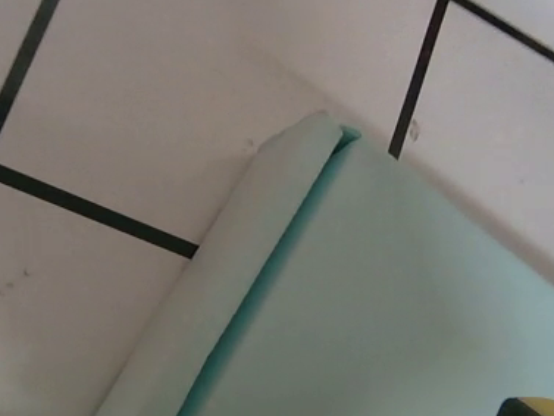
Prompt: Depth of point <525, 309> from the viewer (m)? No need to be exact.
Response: about 0.13 m

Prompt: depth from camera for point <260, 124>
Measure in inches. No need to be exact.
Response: about 6 in

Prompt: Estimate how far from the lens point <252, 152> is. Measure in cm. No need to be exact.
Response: about 15 cm

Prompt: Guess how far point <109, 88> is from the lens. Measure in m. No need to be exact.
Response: about 0.14 m

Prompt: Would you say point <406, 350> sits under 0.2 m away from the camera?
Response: yes

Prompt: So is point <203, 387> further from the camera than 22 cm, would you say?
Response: no

